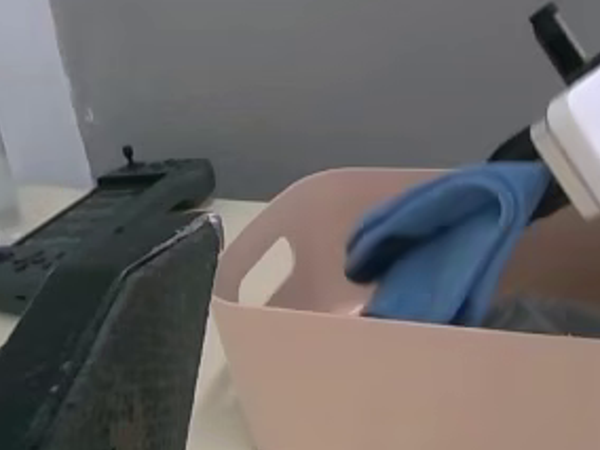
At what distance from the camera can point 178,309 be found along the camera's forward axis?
3.47 inches

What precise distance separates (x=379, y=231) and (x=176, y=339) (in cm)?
30.6

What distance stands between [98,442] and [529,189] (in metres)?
0.291

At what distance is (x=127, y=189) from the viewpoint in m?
0.748

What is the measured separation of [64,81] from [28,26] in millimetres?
65

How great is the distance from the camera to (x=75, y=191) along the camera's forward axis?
81.8 cm

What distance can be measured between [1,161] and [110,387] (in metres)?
0.715

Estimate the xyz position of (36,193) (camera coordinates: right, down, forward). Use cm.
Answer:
(-24.3, -3.2, 82.5)

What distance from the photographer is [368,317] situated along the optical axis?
1.288 feet

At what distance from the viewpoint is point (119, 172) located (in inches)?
30.37

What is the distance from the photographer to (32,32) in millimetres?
894

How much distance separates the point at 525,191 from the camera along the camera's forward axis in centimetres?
33.7

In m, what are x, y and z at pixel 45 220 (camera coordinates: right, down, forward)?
(-0.213, -0.005, 0.748)

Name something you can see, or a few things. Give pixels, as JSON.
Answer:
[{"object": "container", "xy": [453, 417]}]

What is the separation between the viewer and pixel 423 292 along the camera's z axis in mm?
368
